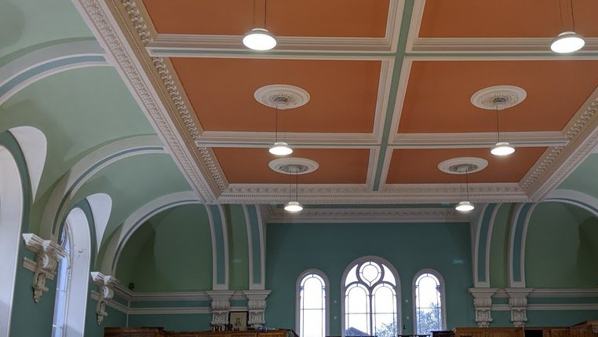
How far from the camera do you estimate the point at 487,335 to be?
56.9ft

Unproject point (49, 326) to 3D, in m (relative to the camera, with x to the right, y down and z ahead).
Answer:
(-4.95, 3.14, 14.45)

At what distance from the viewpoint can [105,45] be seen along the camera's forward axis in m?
9.56

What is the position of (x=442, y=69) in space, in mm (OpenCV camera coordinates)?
(2128, -1469, 10467)

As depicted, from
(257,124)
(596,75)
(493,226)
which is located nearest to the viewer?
(596,75)

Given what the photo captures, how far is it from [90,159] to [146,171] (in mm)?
2006

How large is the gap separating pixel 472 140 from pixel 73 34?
283 inches

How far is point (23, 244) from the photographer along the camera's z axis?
522 inches

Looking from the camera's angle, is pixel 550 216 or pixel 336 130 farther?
pixel 550 216

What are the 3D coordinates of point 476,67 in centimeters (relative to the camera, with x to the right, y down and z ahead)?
(264, -149, 1042)

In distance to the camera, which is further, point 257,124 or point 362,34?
point 257,124

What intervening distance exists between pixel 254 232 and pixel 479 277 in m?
6.92

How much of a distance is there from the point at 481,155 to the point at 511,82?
3399mm

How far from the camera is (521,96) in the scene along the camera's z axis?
11.4m

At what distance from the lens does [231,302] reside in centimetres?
2116

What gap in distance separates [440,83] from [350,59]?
68.6 inches

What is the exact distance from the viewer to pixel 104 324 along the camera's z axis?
61.5 ft

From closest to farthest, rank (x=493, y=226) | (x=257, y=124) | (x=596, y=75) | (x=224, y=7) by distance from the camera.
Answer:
(x=224, y=7)
(x=596, y=75)
(x=257, y=124)
(x=493, y=226)

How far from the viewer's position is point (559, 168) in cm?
1421

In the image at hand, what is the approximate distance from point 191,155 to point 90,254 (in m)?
4.77

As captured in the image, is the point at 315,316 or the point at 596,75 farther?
the point at 315,316

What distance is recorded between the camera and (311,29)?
945 cm

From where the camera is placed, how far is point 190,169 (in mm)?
14539
